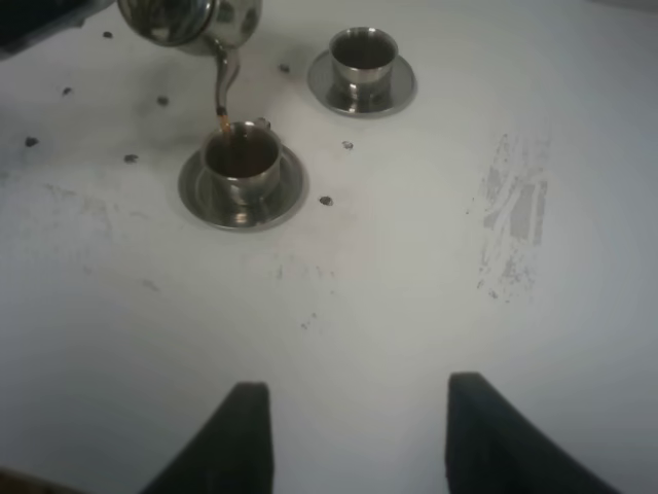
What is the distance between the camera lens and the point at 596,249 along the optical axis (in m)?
0.456

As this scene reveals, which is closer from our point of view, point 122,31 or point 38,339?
point 38,339

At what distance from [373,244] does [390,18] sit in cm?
28.3

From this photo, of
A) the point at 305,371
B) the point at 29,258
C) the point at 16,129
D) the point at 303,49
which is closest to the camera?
the point at 305,371

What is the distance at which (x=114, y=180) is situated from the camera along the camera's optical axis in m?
0.483

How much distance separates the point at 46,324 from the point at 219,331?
111mm

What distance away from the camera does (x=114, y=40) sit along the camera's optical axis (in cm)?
58.6

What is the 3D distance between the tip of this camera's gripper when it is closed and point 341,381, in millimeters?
275

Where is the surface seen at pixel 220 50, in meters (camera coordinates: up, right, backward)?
(0.131, -0.074, -0.419)

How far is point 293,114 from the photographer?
0.535 metres

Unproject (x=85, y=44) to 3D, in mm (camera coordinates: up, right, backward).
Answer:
(187, -226, -582)

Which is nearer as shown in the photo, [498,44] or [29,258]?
[29,258]

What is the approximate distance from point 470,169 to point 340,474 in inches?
10.33

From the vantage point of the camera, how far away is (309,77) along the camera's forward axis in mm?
558

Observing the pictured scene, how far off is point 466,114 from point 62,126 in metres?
0.337

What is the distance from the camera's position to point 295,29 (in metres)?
0.608

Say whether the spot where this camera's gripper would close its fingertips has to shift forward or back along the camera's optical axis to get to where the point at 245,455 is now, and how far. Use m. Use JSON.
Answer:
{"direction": "back", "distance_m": 0.028}

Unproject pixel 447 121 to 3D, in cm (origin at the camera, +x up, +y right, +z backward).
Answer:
(10.8, 9.9, -53.5)

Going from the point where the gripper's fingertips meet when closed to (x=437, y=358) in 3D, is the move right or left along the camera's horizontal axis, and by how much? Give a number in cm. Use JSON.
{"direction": "right", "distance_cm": 6.5}

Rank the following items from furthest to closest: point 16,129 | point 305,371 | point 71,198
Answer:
point 16,129 → point 71,198 → point 305,371

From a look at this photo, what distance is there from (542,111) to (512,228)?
0.139 m

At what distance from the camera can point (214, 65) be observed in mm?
570

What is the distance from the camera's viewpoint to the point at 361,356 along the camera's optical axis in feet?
1.315

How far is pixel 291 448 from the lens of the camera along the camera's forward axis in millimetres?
365

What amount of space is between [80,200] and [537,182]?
349mm

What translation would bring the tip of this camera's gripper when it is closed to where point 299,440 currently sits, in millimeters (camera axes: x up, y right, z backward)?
(-83, -21, -248)

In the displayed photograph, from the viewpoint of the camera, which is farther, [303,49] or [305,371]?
[303,49]
